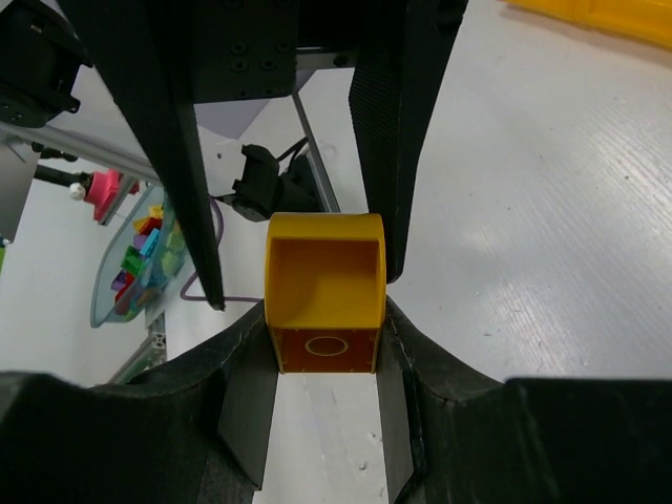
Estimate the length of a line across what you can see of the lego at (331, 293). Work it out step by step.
Real size ≈ 3.6 cm
Opposite edges: (265, 293), (385, 293)
Size in the image = 385 - 265 = 120 px
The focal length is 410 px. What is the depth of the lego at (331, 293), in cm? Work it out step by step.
Distance from the camera = focal length * real size / size in the image = 410 * 3.6 / 120 = 12.3 cm
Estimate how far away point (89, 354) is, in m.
1.227
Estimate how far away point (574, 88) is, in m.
0.391
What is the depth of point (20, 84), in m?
0.330
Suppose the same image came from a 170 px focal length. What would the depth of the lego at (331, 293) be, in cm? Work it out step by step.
Distance from the camera = focal length * real size / size in the image = 170 * 3.6 / 120 = 5.1 cm
